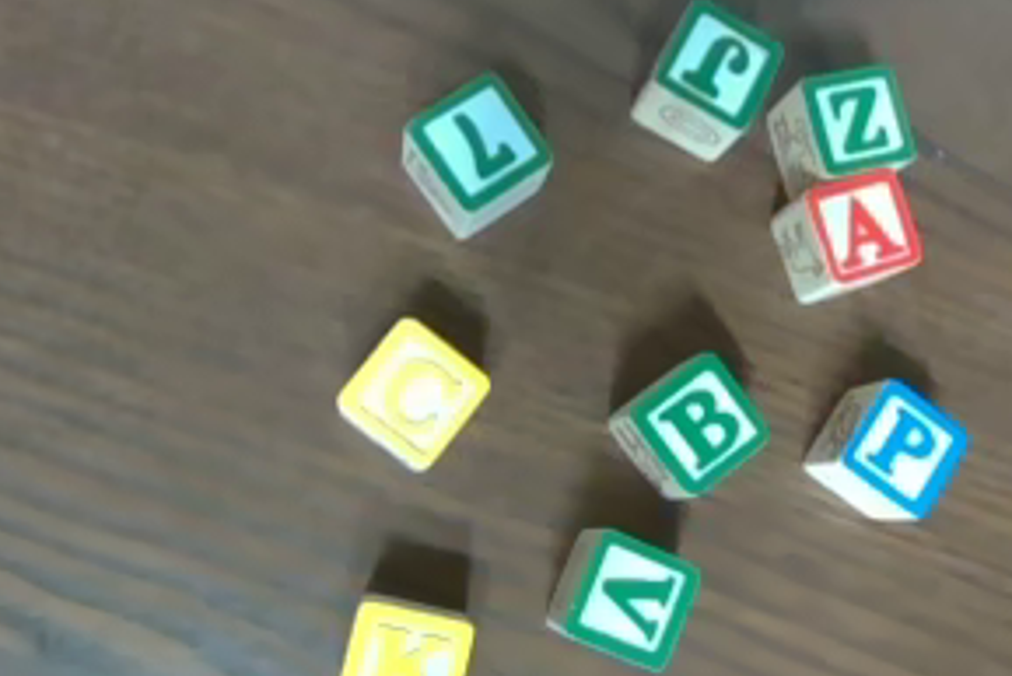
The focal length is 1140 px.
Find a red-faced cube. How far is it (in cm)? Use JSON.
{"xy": [849, 232], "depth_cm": 32.6}
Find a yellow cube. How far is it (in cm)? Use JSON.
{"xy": [411, 397], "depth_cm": 29.7}
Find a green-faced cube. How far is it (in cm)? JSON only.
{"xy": [474, 145], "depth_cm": 30.5}
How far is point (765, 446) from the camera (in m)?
0.347
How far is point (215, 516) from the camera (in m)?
0.313
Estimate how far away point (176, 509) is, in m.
0.311
